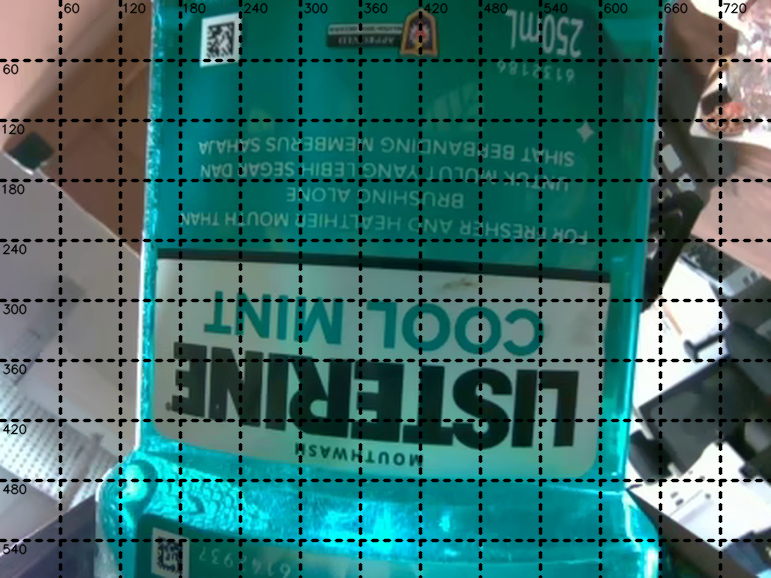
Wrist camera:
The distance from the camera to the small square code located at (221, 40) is 7.3 centimetres.
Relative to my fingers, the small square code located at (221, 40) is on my left.
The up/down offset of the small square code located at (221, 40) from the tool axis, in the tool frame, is 7.2 centimetres up.
